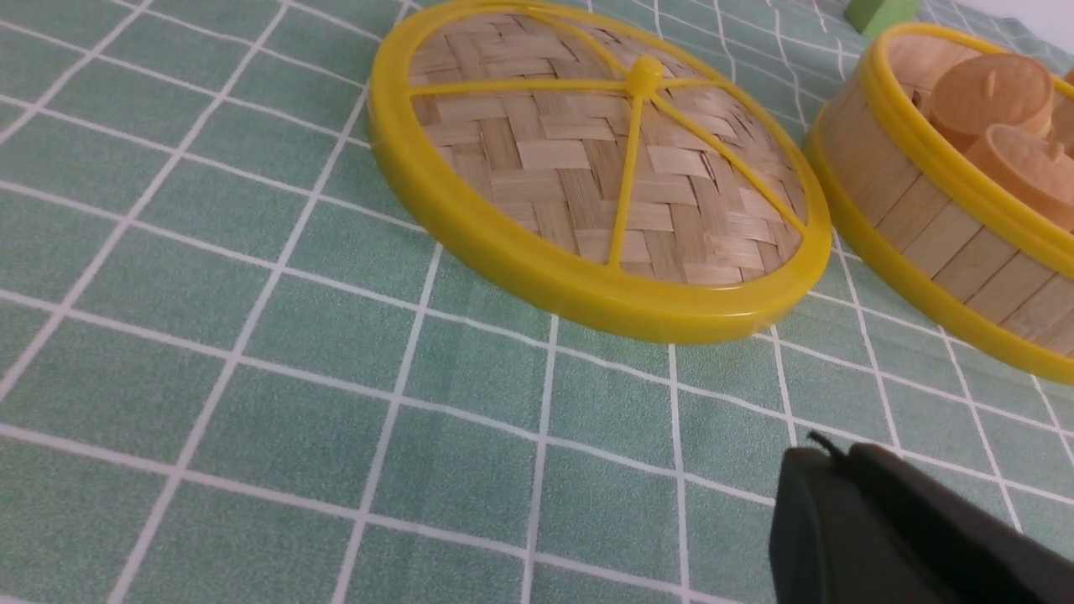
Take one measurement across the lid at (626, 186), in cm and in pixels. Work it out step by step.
Physical size ≈ 20.4 cm
Opposite edges: (373, 67), (819, 277)
Size in the image = √((819 − 373)² + (277 − 67)²) = 493 px
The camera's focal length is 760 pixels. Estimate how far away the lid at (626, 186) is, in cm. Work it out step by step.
Distance = focal length × physical size ÷ size in the image = 760 × 20.4 ÷ 493 = 31.4 cm
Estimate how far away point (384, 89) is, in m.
0.299
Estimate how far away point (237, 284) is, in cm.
23.3
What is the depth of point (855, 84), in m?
0.387
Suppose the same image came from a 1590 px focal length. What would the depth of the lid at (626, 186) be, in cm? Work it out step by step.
Distance = focal length × physical size ÷ size in the image = 1590 × 20.4 ÷ 493 = 65.8 cm
